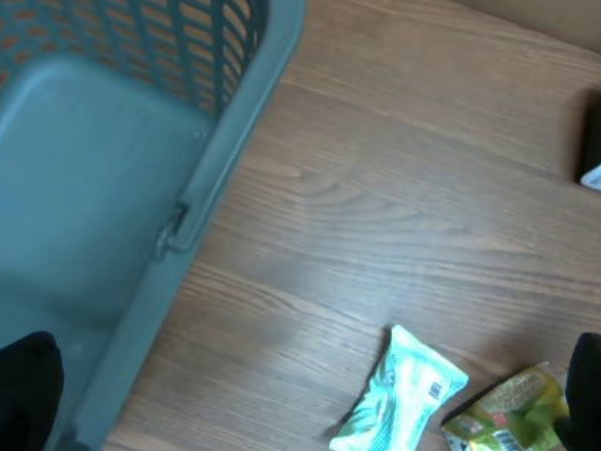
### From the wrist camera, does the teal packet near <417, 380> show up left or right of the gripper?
Right

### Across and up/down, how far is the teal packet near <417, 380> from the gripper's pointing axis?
Right 100 mm; down 276 mm

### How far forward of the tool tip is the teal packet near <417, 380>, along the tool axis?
Around 246 mm

